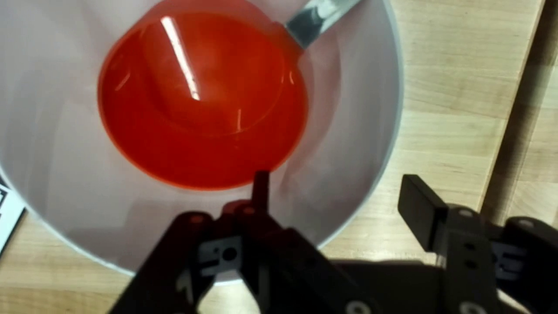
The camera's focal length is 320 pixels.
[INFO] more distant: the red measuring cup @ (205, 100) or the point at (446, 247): The red measuring cup @ (205, 100)
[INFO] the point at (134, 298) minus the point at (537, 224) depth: -3 cm
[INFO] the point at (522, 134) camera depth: 22 cm
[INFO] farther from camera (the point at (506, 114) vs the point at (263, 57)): The point at (506, 114)
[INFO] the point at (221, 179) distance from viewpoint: 18 cm
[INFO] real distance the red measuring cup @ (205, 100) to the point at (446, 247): 15 cm
